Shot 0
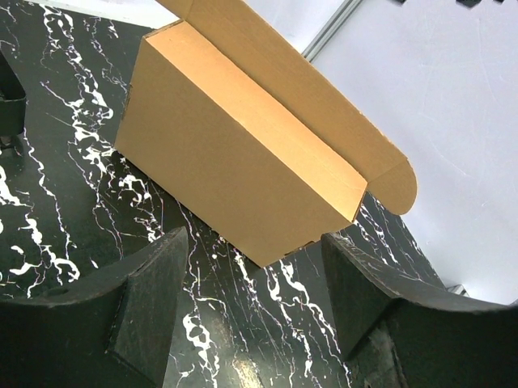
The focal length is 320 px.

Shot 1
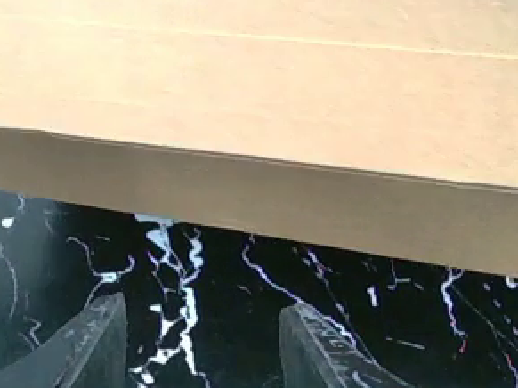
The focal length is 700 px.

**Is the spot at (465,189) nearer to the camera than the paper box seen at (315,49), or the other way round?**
spot at (465,189)

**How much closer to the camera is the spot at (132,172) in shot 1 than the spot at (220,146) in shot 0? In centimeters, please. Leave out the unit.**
11.5

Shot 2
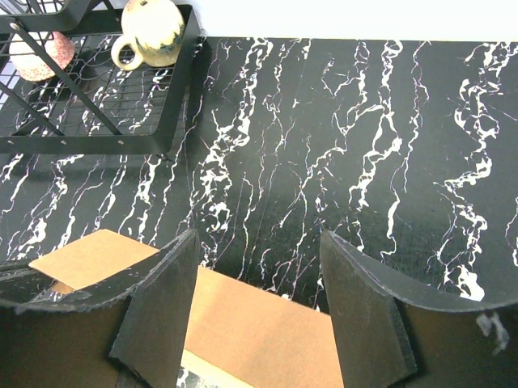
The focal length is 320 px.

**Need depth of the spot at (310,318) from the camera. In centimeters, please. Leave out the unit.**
20.0

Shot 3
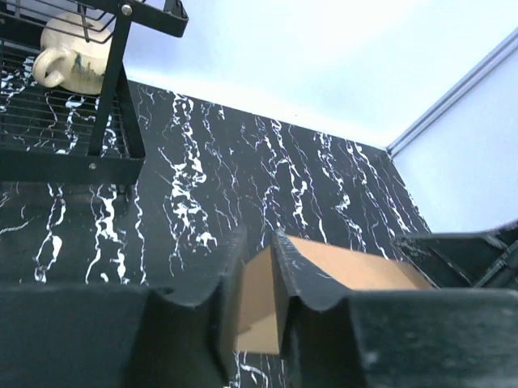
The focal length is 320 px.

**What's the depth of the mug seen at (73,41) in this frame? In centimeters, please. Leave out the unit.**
42.4

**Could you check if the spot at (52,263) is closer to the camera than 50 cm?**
Yes

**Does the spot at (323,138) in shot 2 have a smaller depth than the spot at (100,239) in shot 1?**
No

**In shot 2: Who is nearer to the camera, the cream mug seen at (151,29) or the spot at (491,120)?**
spot at (491,120)

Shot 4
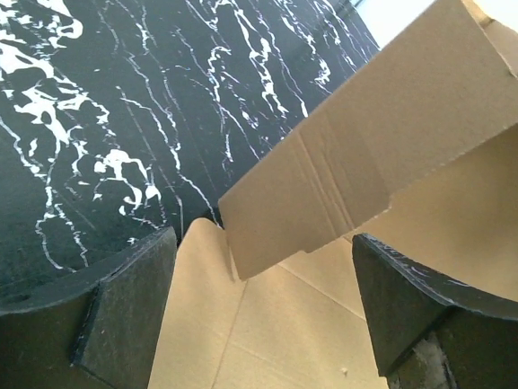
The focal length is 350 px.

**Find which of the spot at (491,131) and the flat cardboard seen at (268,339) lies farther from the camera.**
flat cardboard seen at (268,339)

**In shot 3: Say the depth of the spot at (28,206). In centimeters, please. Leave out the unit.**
36.2

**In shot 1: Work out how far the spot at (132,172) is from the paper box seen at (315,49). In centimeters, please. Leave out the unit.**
6.5

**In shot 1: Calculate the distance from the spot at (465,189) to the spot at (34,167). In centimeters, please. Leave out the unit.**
12.7

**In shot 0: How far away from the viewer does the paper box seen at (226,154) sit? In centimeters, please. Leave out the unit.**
32.2

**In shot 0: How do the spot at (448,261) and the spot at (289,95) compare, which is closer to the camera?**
spot at (289,95)

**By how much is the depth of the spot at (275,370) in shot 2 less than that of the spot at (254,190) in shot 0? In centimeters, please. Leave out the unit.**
17.2

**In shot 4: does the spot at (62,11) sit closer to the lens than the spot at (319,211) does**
No

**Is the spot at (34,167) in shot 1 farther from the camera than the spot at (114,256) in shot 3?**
No

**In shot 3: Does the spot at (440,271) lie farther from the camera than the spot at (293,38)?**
No

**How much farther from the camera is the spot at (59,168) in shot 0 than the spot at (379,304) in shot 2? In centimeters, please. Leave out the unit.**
28.5

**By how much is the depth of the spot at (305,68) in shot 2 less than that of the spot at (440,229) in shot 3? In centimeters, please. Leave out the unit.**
27.5

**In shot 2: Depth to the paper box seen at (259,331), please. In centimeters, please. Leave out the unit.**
19.0

